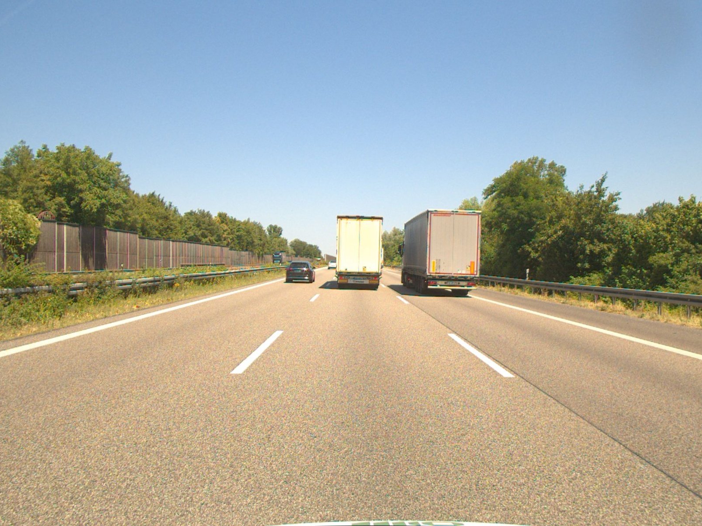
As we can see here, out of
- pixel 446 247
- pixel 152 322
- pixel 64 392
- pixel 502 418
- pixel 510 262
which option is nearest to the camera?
pixel 502 418

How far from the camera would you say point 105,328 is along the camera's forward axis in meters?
15.9

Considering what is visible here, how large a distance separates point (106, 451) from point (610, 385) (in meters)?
6.16

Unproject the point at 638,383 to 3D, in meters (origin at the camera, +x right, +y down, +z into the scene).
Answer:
(3.71, 1.49, 9.06)

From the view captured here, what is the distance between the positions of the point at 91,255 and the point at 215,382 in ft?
244

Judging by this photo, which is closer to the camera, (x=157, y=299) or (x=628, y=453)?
(x=628, y=453)

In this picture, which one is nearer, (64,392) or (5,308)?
(64,392)

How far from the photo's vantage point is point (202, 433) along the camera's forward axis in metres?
6.35

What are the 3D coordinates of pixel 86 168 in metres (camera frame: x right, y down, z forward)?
(-28.11, -9.59, 76.10)

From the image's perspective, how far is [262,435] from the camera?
628 centimetres

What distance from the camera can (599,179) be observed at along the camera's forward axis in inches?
1570

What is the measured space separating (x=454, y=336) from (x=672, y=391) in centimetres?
649

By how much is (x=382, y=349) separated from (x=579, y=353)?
11.2ft

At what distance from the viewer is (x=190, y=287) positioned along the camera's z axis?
35218 millimetres

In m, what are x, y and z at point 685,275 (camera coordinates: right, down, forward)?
(10.67, 0.36, 22.30)

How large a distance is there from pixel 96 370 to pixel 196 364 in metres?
1.40

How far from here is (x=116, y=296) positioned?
22.9 m

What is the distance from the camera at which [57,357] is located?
11.1 m

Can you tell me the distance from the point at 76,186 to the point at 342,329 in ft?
214

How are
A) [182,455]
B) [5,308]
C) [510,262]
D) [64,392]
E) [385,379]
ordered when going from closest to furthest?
[182,455] < [64,392] < [385,379] < [5,308] < [510,262]

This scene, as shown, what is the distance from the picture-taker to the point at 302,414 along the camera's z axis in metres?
7.18

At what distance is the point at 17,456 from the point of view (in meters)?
5.66

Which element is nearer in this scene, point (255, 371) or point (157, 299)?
point (255, 371)
